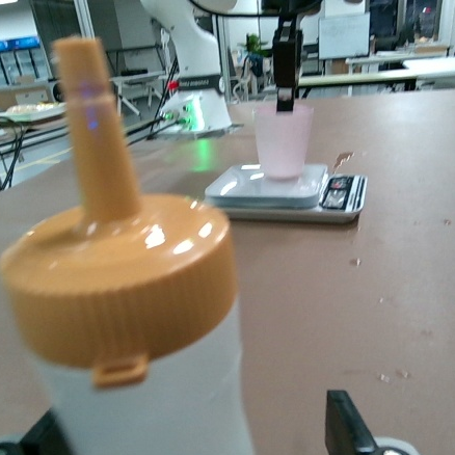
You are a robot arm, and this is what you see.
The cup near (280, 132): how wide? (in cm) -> 6.6 centimeters.
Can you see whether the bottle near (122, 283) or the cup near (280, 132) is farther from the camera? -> The cup.
